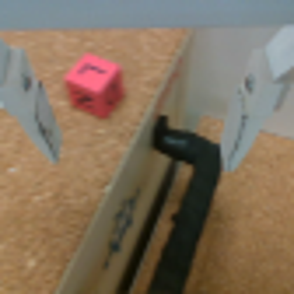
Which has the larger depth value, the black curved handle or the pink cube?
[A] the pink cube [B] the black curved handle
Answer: [B] the black curved handle
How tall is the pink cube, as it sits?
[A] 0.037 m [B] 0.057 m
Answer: [A] 0.037 m
